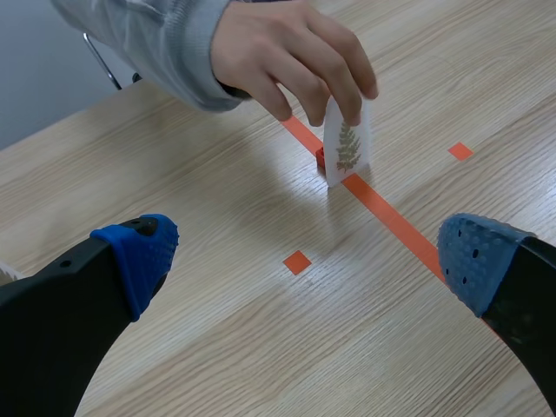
Q: The card at (347, 142) — depth (cm)? A rough figure will do. Leave out the unit.
A: 33
Q: What depth does the camera see the point at (211, 382) at (cm)? A rough figure will do. Leave out the unit.
A: 29
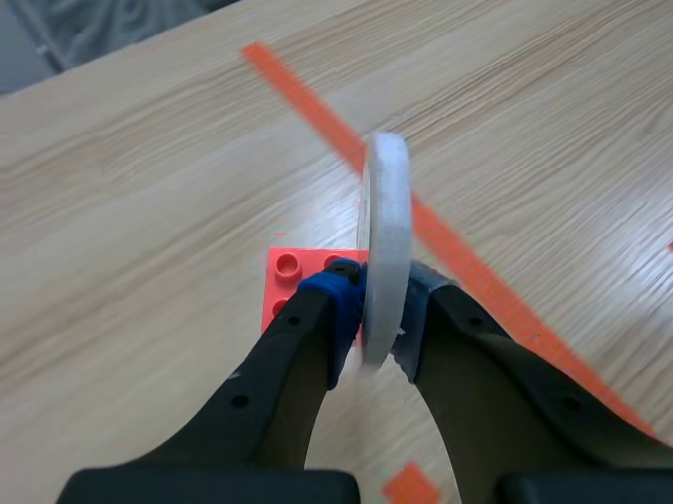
Q: The red studded brick at (289, 275) — depth (cm)? A rough figure will do. Leave out the unit.
A: 14
Q: What depth does the camera see the point at (621, 72) at (cm)? A rough figure will do. Leave out the unit.
A: 33
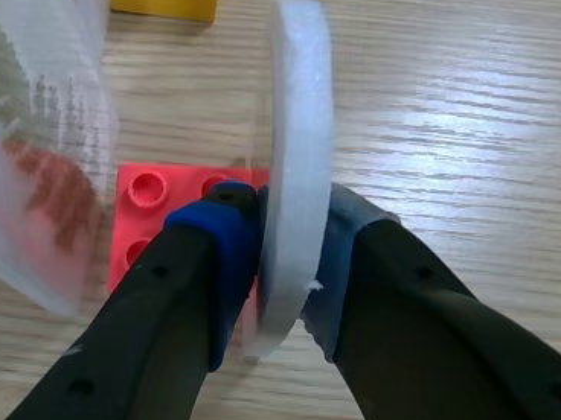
Q: The red brick at (159, 195) — depth (cm)? A rough figure will do. Leave out the unit.
A: 15
Q: What depth does the camera see the white leaf card at (294, 157) at (cm)? A rough figure will do. Leave out the unit.
A: 11
